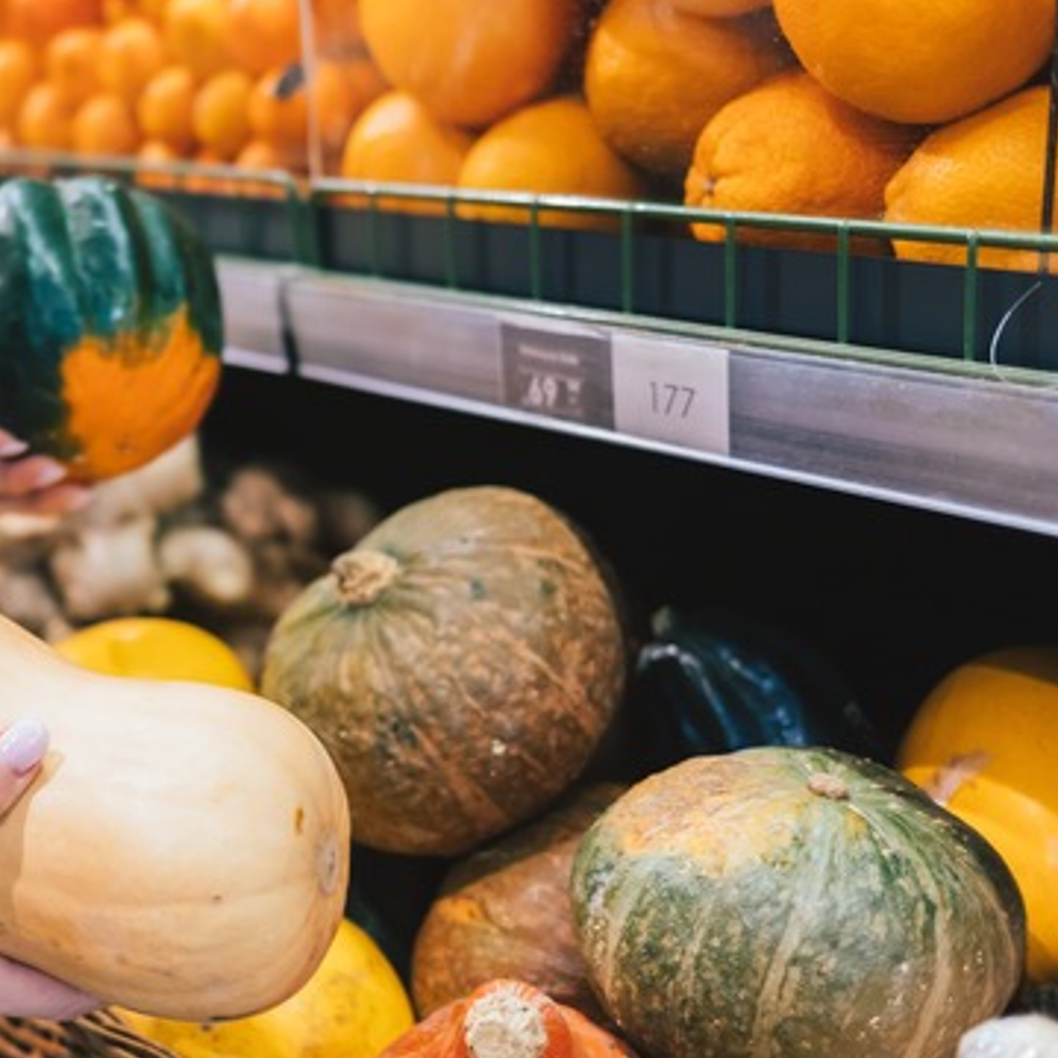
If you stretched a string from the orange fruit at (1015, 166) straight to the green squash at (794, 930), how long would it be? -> 25.6 cm.
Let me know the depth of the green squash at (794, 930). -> 98.0 cm.
